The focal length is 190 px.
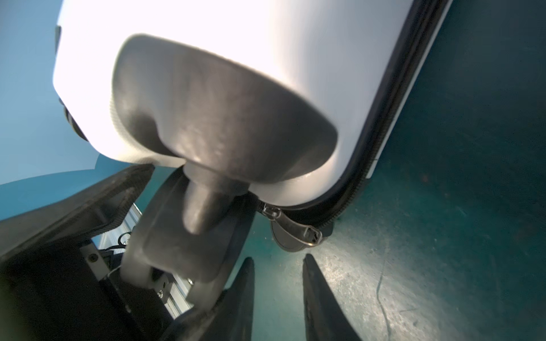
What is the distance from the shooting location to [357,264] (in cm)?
20.4

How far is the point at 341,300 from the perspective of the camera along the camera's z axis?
208 mm

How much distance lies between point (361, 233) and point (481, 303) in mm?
95

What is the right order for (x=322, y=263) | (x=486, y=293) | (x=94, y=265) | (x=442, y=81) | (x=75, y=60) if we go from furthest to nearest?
(x=322, y=263) → (x=442, y=81) → (x=486, y=293) → (x=94, y=265) → (x=75, y=60)

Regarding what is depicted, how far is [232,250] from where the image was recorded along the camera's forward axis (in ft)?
0.264

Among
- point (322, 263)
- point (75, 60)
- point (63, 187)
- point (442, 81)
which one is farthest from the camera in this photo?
point (63, 187)

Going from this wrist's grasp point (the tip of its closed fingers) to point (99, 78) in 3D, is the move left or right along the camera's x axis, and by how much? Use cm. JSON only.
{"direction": "left", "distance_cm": 6.5}

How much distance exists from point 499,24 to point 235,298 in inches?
10.98

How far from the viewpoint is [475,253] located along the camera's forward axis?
0.514ft

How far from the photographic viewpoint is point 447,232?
168 millimetres

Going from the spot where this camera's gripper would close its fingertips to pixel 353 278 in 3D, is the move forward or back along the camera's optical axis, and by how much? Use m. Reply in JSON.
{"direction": "forward", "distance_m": 0.110}

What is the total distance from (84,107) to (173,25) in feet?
0.203

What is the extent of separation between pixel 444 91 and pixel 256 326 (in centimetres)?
34.4

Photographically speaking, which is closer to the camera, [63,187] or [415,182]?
[415,182]

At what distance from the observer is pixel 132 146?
0.295 feet

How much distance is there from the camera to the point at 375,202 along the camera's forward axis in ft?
0.660

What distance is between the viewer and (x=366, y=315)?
0.194 meters

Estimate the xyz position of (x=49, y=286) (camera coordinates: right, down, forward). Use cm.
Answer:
(-11.3, 5.9, 9.7)

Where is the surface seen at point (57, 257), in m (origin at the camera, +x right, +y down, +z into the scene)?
(-0.124, 0.051, 0.109)

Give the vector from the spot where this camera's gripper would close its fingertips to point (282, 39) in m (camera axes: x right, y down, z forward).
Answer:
(0.004, -0.081, -0.043)

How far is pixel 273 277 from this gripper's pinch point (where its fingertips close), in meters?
0.189

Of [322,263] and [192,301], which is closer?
[192,301]

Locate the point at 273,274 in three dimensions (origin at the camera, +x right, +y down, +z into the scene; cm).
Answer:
(0.0, 14.2, 25.8)

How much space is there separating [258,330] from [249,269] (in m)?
0.250

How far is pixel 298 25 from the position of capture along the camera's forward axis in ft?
0.170

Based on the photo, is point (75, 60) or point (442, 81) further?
point (442, 81)

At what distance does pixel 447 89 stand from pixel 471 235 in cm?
12.3
